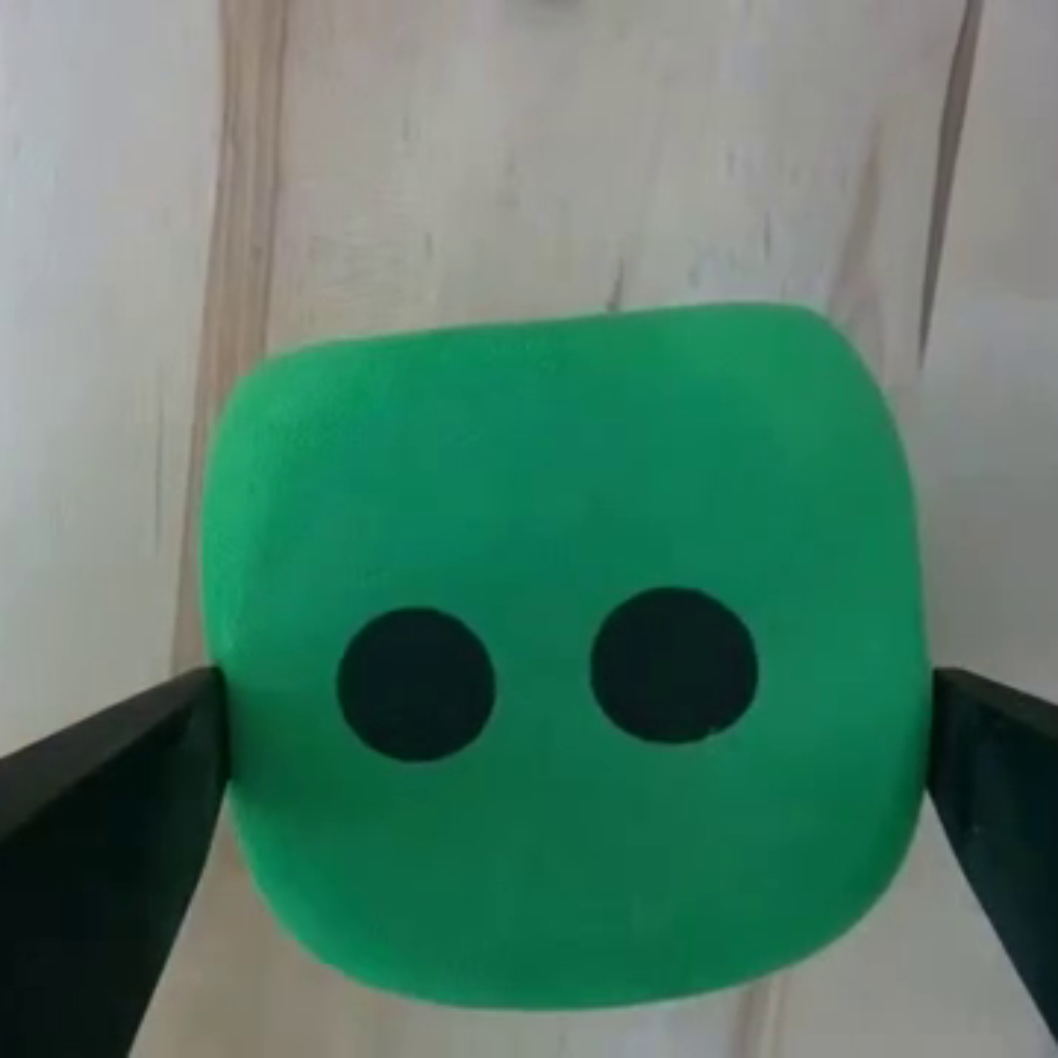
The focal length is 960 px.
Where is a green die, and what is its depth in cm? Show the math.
Position in the image: (565, 583)
Edge pixels: (229, 694), (920, 631)
Apparent size = √((920 - 229)² + (694 - 631)²) = 694 px
Physical size ≈ 7.6 cm
Depth = focal length · physical size / apparent size = 960 · 7.6 / 694 = 10.5 cm
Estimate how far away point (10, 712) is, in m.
0.19
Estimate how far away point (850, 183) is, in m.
0.17
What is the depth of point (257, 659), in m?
0.10
